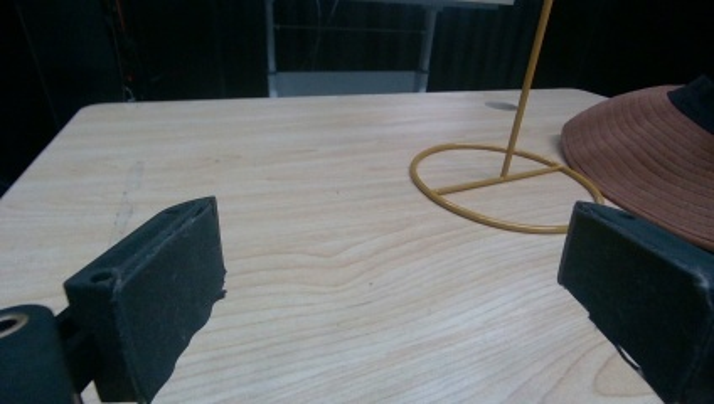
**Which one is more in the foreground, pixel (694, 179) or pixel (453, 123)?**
Pixel (694, 179)

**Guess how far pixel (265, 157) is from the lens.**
33.8 cm

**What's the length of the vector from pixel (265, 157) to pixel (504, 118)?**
33.0 cm

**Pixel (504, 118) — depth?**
49.0 cm

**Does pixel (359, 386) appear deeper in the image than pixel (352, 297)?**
No

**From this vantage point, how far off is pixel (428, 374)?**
15.2 cm

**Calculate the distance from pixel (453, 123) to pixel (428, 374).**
36.3 cm

